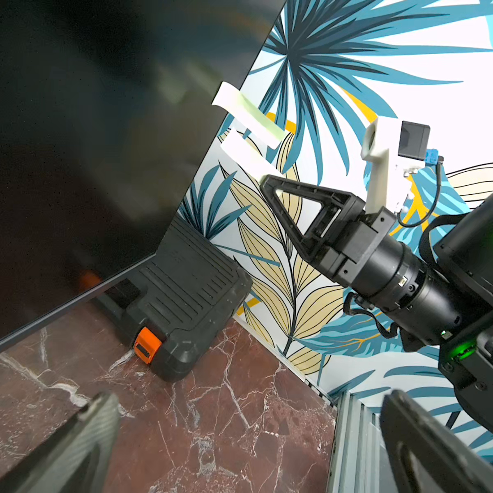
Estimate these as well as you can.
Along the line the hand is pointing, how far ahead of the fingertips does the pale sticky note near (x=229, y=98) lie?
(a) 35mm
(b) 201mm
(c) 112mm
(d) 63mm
b
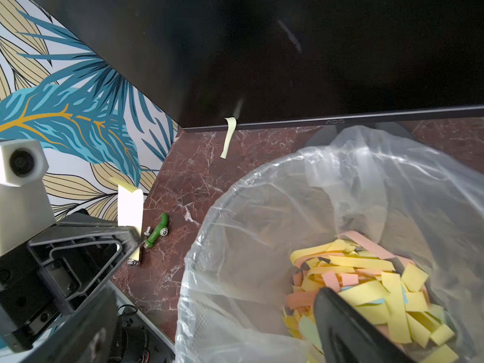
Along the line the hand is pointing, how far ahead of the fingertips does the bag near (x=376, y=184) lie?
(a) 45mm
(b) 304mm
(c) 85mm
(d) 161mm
c
